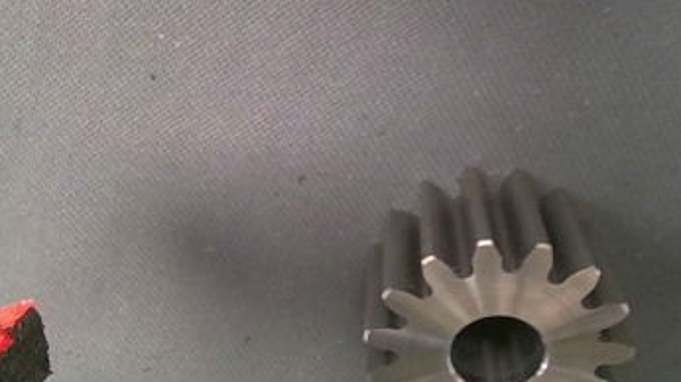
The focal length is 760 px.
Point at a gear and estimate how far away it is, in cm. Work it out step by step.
Pixel: (489, 341)
Edge pixels: (372, 374), (592, 259)
Size in the image = sqrt((592 - 372)^2 + (374 - 259)^2) = 248 px
Actual size: about 3.9 cm
Distance from the camera = focal length * actual size / size in the image = 760 * 3.9 / 248 = 12.0 cm
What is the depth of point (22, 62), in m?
0.128
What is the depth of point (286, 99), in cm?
12.9
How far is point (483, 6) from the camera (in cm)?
12.1
